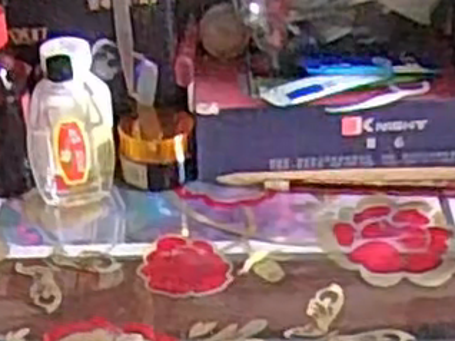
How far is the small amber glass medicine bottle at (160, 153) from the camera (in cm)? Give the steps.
Opposite edges: (154, 106), (154, 190)
Actual size ≈ 5.1 cm
Size in pixels = 190 - 106 = 84 px
Focal length ≈ 940 px
Distance = focal length · actual size / size in pixels = 940 · 5.1 / 84 = 57.1 cm
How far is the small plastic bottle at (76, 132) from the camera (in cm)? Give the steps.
Opposite edges: (64, 36), (74, 206)
Actual size ≈ 9.7 cm
Size in pixels = √((74 - 64)² + (206 - 36)²) = 170 px
Distance = focal length · actual size / size in pixels = 940 · 9.7 / 170 = 53.6 cm
